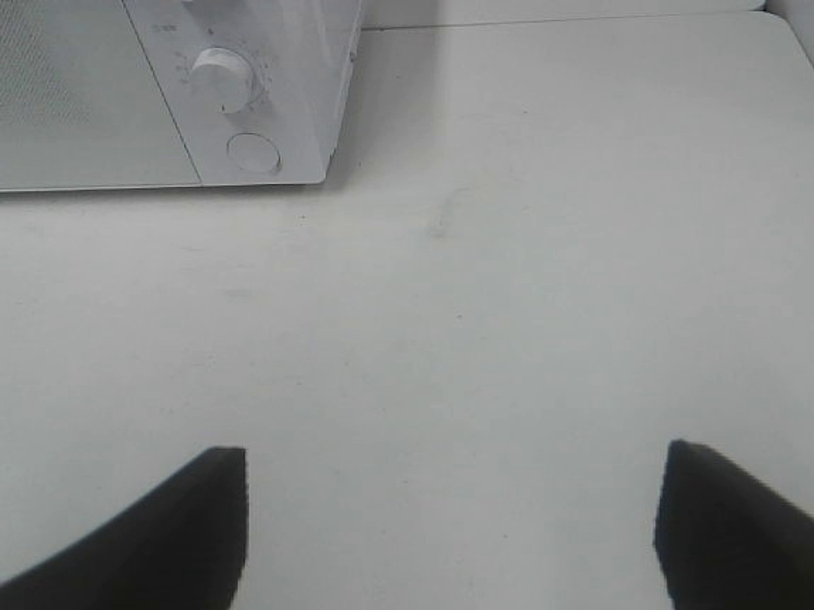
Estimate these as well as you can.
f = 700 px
If the photo were rotated 180 degrees, which side would the round button @ (x=252, y=152) end up on, right or left?
right
Measured horizontally, which side edge of the photo is a shorter distance from the round button @ (x=252, y=152): left or right?
left
